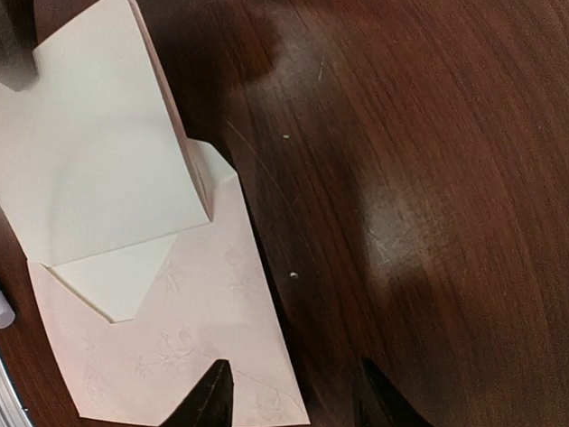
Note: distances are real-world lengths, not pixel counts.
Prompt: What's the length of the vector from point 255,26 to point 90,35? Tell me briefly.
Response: 7.6 cm or so.

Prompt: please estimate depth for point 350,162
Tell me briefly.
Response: About 11.8 cm.

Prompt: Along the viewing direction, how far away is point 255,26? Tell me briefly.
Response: Around 12.7 cm.

